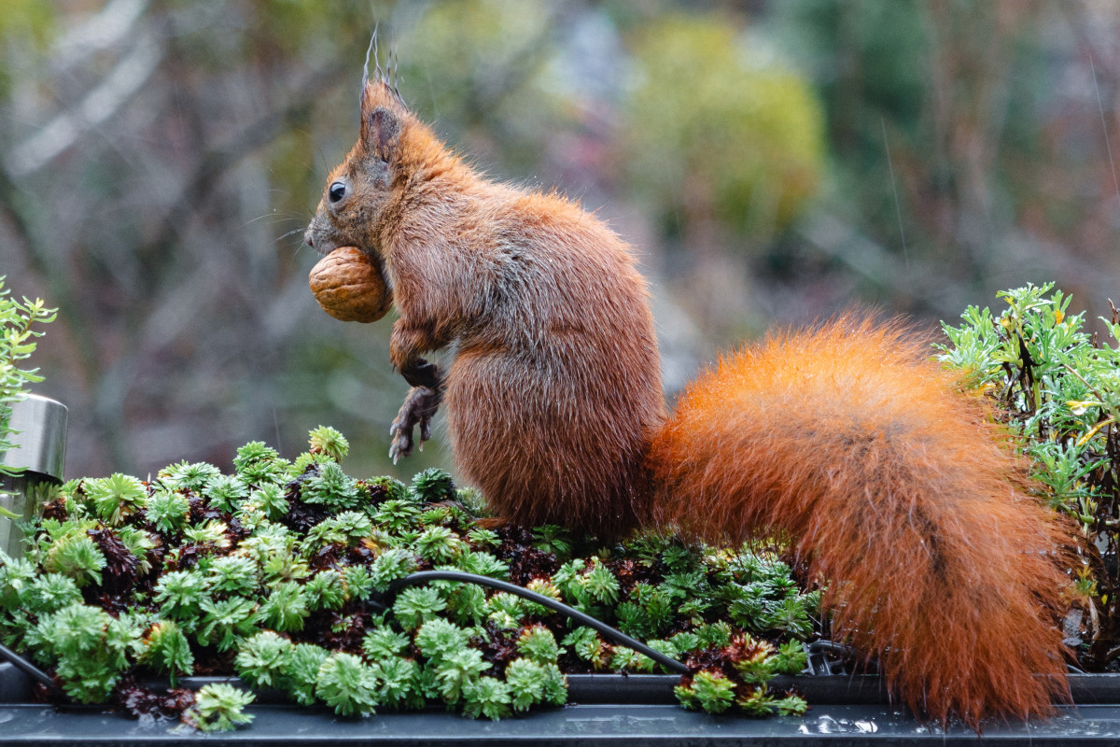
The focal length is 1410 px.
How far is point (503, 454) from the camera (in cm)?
64.9
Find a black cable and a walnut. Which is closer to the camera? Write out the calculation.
Black cable: at (544, 602), depth ≈ 56.0 cm
Walnut: at (351, 286), depth ≈ 71.0 cm
Comparison: 56.0 < 71.0
Closer to the camera: black cable
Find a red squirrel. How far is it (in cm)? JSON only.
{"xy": [724, 437], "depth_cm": 59.5}
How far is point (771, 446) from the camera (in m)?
0.576
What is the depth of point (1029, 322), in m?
0.613
